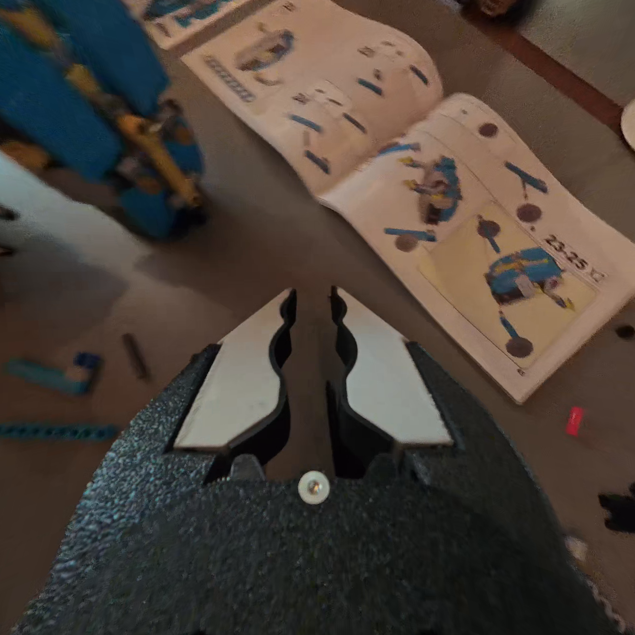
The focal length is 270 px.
Q1. Estimate how far the spot at pixel (523,290) lies from the spot at pixel (392,240) in the physical scene. (in cm)
A1. approx. 8.8 cm

Q2. is the camera less than 7 cm away from the spot at pixel (217,548)
Return a boolean.
A2. true

Q3. For this image, is the spot at pixel (454,31) less than 40 cm away from the camera? Return a boolean.
A3. true

Q4. how far the spot at pixel (217,548) from the spot at pixel (294,424)
(in cm)
A4. approx. 11.9 cm

Q5. Give me the range from the camera to the spot at pixel (392,240). (in cm)
A5. approx. 17.2 cm

Q6. Please determine how far apart the spot at pixel (454,31) and the spot at pixel (372,283) are. (in cm)
A6. approx. 23.6 cm

Q7. The spot at pixel (523,290) is how far from the camera? (in cm)
A7. approx. 16.8 cm

Q8. What depth does the camera see the spot at pixel (294,424) at? (in cm)
A8. approx. 15.9 cm

